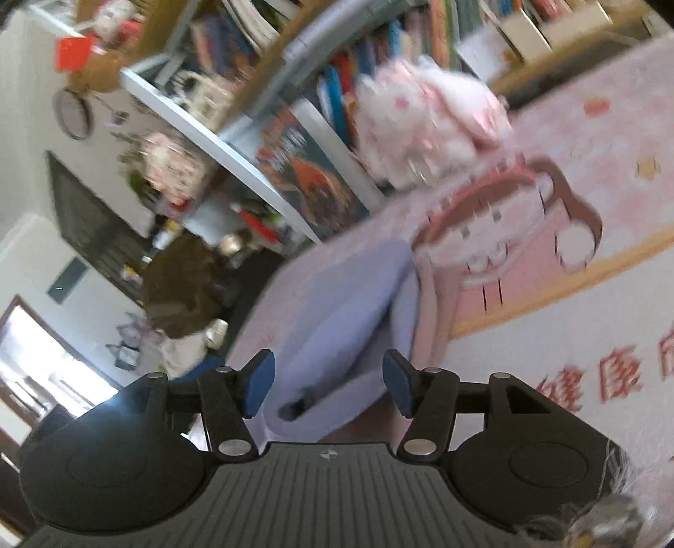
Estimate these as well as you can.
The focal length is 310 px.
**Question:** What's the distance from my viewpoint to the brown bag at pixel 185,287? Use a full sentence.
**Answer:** The brown bag at pixel 185,287 sits 76.8 cm from the camera.

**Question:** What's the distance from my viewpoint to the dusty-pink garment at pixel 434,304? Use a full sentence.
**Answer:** The dusty-pink garment at pixel 434,304 sits 25.1 cm from the camera.

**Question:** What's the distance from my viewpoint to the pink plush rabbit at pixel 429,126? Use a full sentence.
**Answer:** The pink plush rabbit at pixel 429,126 sits 34.6 cm from the camera.

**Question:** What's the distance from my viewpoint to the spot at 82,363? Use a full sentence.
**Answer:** The spot at 82,363 sits 200.4 cm from the camera.

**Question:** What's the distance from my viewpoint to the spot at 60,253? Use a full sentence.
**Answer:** The spot at 60,253 sits 200.3 cm from the camera.

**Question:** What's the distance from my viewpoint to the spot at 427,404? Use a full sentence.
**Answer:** The spot at 427,404 sits 7.3 cm from the camera.

